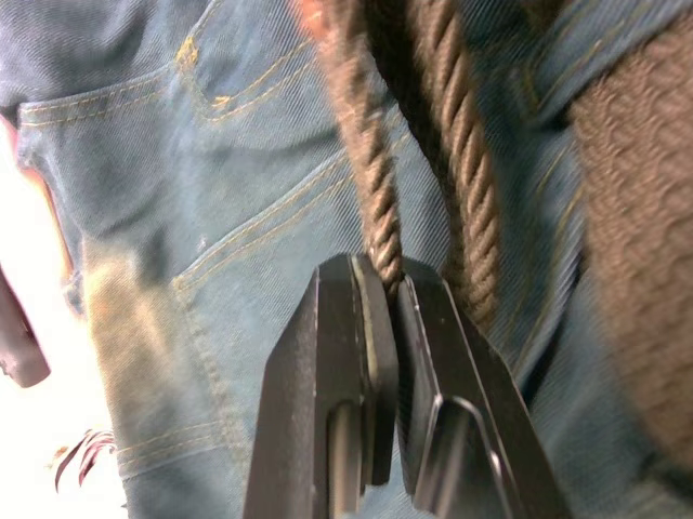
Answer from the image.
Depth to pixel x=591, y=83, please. 8.4 centimeters.
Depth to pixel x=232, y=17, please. 14.9 centimeters.
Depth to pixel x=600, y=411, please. 9.8 centimeters.
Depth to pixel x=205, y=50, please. 16.5 centimeters.
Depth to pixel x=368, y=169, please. 7.7 centimeters.
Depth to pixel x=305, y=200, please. 15.4 centimeters.
